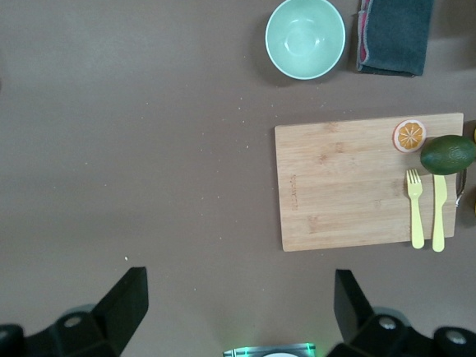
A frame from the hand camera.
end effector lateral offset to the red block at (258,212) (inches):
not found
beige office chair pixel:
not in frame
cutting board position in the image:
(353,181)
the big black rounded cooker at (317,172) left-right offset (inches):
no big black rounded cooker visible
